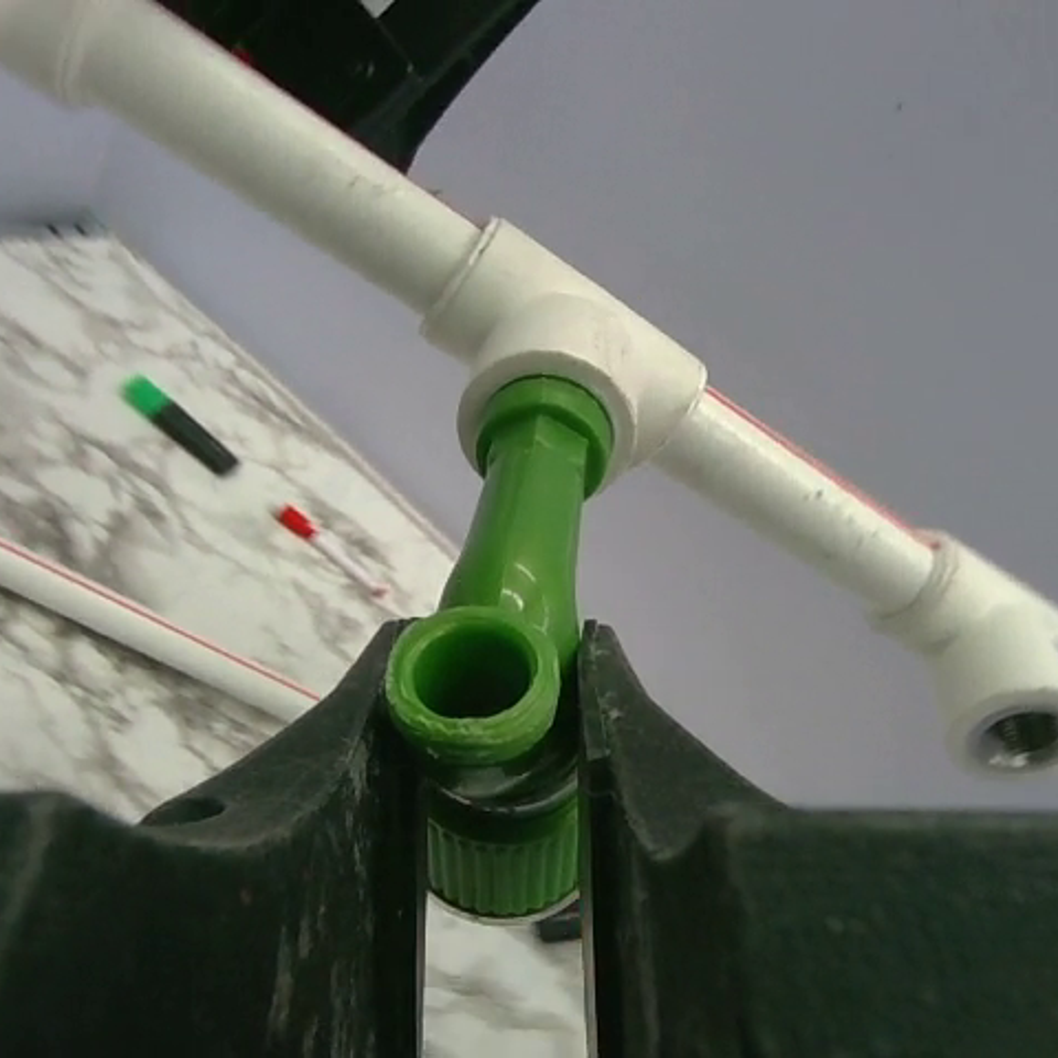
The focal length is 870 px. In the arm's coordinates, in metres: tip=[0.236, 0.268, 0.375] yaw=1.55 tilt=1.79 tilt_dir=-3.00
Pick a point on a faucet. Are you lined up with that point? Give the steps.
Faucet: pixel (527, 519)
Where the gripper would land if lowered straight down: (504, 648)
Offset right in the image ≈ -0.009 m (measured in the arm's xy plane; from this camera angle, the point appears right of the landing spot)
Offset up in the image ≈ 0.006 m
Image right, in the arm's axes = (cos(yaw), sin(yaw)) = (cos(1.55), sin(1.55)) = (0.021, 1.000)
Image up, in the arm's axes = (-sin(yaw), cos(yaw)) = (-1.000, 0.021)
Move = offset right × image right + offset up × image up = -0.009 × (0.021, 1.000) + 0.006 × (-1.000, 0.021) = (-0.006, -0.009) m
Goal = tip + move = (0.236, 0.268) + (-0.006, -0.009) = (0.230, 0.259) m
Distance to move = √((-0.006)² + (-0.009)²) = 0.011 m
Lined up (within 0.02 m)? 0.011 < 0.02, so yes
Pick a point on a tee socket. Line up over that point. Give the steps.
Tee socket: pixel (587, 364)
Where the gripper would land if lowered straight down: (504, 648)
Offset right in the image ≈ -0.006 m (measured in the arm's xy plane; from this camera angle, the point appears right of the landing spot)
Offset up in the image ≈ 0.046 m
Image right, in the arm's axes = (cos(yaw), sin(yaw)) = (cos(1.55), sin(1.55)) = (0.021, 1.000)
Image up, in the arm's axes = (-sin(yaw), cos(yaw)) = (-1.000, 0.021)
Move = offset right × image right + offset up × image up = -0.006 × (0.021, 1.000) + 0.046 × (-1.000, 0.021) = (-0.046, -0.005) m
Goal = tip + move = (0.236, 0.268) + (-0.046, -0.005) = (0.190, 0.263) m
Distance to move = √((-0.046)² + (-0.005)²) = 0.046 m
Lined up already (within 0.02 m)? 0.046 ≥ 0.02, so no
